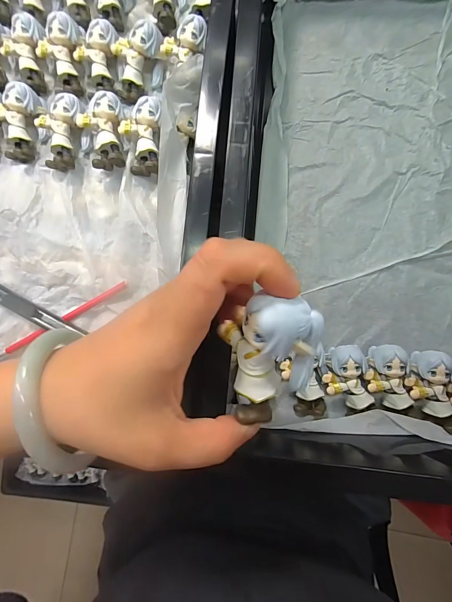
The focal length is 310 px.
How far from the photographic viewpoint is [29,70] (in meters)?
0.274

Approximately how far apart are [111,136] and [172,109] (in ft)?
0.180

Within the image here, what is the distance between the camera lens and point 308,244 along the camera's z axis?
0.285 meters

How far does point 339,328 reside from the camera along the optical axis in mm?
277

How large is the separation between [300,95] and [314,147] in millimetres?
54

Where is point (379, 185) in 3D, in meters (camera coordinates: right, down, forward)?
(0.140, -0.106, 0.281)

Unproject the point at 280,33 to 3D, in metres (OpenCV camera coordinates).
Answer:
(0.052, -0.256, 0.294)

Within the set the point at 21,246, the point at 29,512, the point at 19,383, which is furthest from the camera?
the point at 29,512

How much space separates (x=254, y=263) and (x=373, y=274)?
0.689 feet

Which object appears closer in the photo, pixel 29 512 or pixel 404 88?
pixel 404 88

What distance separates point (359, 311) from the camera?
10.94 inches

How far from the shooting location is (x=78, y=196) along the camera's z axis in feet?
0.912

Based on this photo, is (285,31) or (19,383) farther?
(285,31)

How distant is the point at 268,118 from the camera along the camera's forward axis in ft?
0.951

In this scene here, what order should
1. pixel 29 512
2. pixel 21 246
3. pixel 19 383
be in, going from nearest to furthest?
pixel 19 383
pixel 21 246
pixel 29 512

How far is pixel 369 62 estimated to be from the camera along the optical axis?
29.0 cm

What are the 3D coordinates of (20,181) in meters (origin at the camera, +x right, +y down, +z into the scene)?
(-0.187, -0.108, 0.279)

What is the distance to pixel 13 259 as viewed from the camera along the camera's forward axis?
0.916 feet

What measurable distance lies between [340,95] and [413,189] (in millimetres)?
112

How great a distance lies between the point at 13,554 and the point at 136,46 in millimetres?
1547

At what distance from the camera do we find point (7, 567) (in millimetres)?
1068

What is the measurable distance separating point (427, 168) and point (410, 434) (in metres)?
0.229

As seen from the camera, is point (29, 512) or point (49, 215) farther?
point (29, 512)
